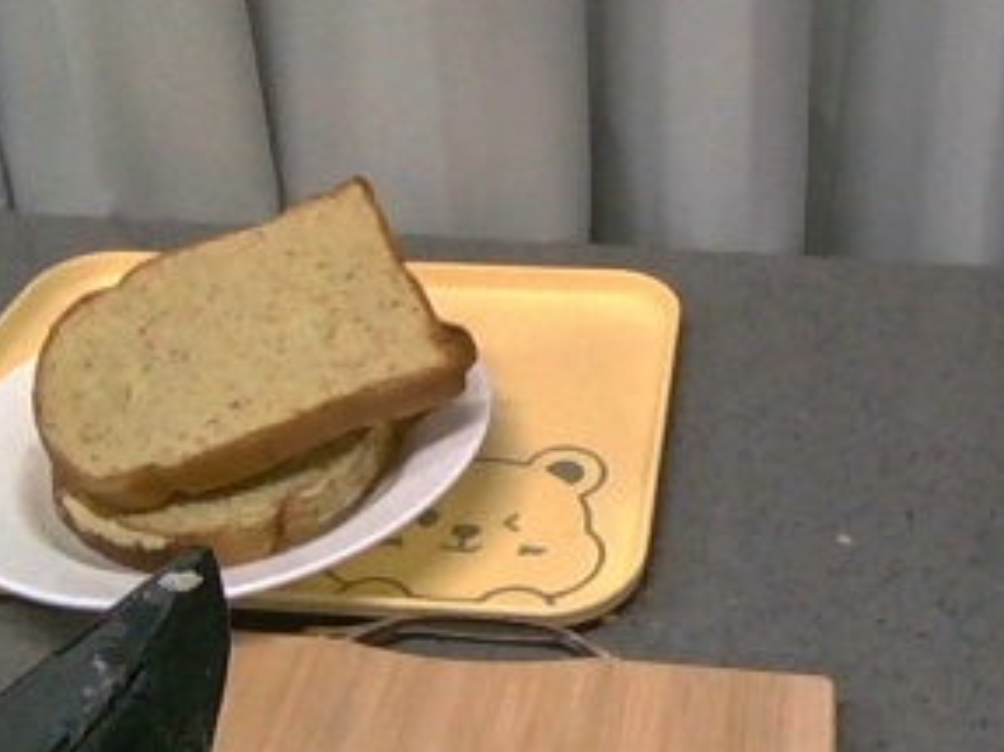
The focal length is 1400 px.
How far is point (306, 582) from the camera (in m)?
0.502
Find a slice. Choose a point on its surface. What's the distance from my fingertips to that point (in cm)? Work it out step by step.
Where the fingertips would meet: at (765, 585), depth ≈ 10.0 cm
Slice: at (253, 344), depth ≈ 49.2 cm
Ahead = object depth - fingertip depth = 49.2 - 10.0 = 39.2 cm
Right of the fingertips ≈ -15.0 cm
Down from the fingertips ≈ 0.3 cm
Distance = sqrt(ahead^2 + right^2 + down^2) = sqrt(39.2^2 + (-15.0)^2 + 0.3^2) = 42.0 cm
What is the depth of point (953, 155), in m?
0.699
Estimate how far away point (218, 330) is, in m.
0.495
